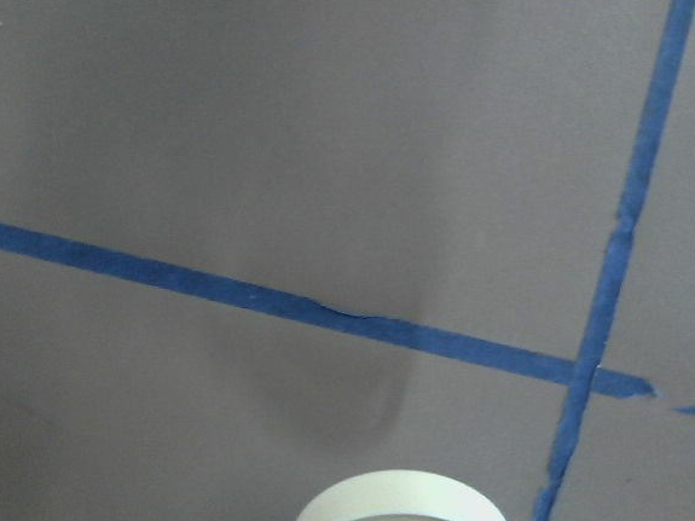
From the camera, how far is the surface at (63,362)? 21.9 centimeters
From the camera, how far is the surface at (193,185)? 21.7 centimeters
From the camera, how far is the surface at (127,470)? 22.1 centimeters
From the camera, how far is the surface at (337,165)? 21.7 centimeters
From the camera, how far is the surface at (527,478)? 22.1 centimeters
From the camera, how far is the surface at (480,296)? 21.8 centimeters
